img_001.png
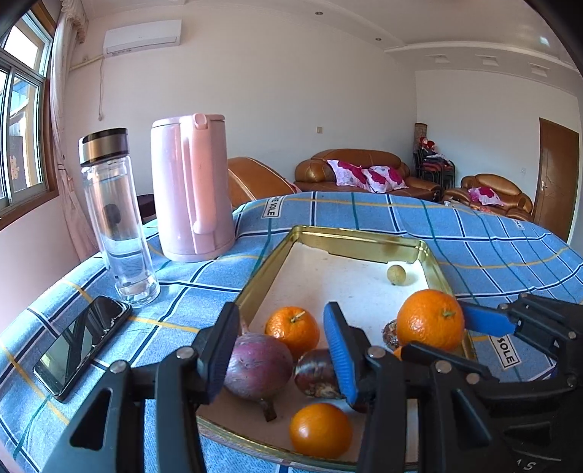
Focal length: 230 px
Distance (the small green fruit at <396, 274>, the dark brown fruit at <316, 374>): 0.189 m
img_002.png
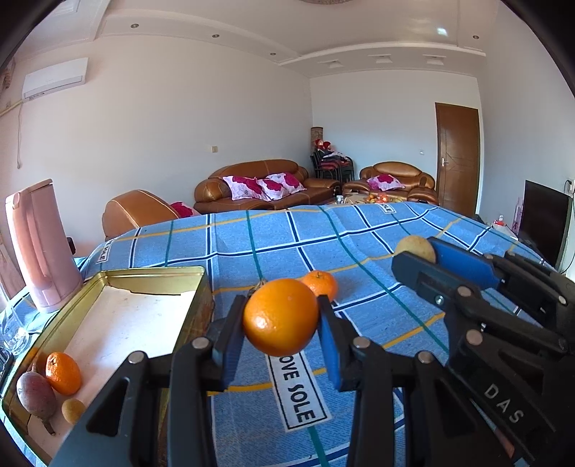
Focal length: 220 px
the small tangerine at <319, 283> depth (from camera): 0.250 m
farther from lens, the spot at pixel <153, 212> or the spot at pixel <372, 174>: the spot at pixel <372, 174>
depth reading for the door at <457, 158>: 2.761 m
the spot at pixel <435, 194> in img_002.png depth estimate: 2.738 m
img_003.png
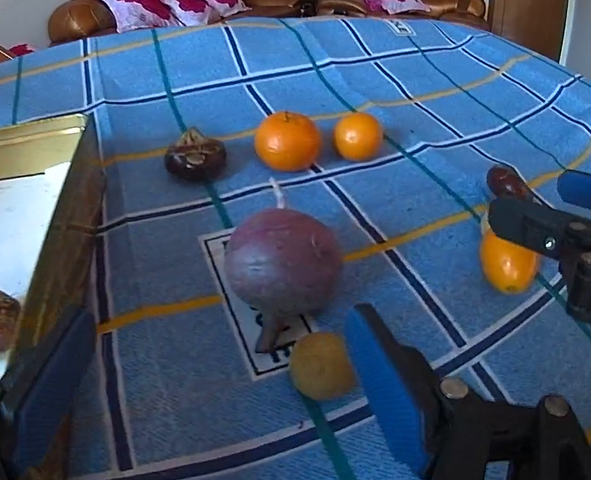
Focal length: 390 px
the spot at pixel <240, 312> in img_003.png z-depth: 0.181 m
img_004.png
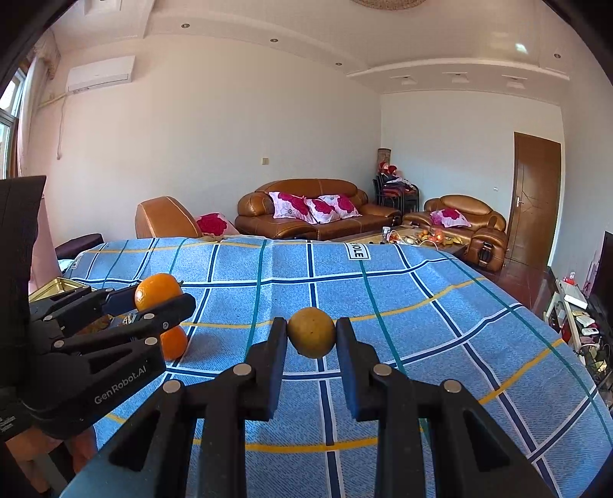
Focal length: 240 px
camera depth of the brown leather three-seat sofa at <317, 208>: 2.571 m
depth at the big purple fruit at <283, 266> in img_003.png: 0.152 m
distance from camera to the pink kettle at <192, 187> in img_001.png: 0.267 m
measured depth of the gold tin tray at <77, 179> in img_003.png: 0.189 m
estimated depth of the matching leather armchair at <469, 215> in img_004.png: 2.714 m
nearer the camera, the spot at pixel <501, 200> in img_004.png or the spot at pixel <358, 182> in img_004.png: the spot at pixel <501, 200> in img_004.png
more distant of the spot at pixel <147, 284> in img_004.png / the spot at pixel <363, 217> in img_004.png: the spot at pixel <363, 217> in img_004.png
